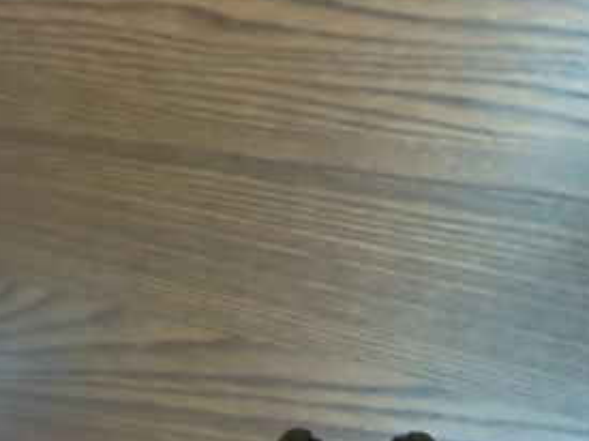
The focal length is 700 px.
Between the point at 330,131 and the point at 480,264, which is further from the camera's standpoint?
the point at 330,131

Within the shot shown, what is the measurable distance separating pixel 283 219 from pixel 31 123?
163 mm

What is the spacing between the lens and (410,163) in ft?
0.95

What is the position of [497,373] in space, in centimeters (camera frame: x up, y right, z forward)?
(-6.4, 8.6, 28.7)

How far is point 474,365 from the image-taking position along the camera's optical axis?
0.29 metres

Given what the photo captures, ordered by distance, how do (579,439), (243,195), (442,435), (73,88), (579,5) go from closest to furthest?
(579,5) → (579,439) → (442,435) → (243,195) → (73,88)

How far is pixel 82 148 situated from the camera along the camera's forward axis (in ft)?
1.24

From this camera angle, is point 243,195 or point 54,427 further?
point 54,427

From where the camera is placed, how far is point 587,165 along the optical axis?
0.837 feet

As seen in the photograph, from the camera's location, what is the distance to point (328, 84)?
0.30 m

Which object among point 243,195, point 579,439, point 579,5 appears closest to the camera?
point 579,5

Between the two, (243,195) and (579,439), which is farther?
(243,195)

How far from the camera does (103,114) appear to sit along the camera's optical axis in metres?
0.37

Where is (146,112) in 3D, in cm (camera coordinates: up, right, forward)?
(5.4, -7.3, 35.2)

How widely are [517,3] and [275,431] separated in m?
0.23

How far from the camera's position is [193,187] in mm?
346

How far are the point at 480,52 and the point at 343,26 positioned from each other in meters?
0.06

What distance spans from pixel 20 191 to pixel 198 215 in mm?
122

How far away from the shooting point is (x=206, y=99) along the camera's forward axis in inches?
13.14

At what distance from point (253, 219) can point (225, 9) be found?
0.10 metres

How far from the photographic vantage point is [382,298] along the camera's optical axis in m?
0.31

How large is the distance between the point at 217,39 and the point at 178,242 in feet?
0.34

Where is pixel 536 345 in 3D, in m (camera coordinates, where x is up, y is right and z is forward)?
(-0.051, 0.099, 0.277)
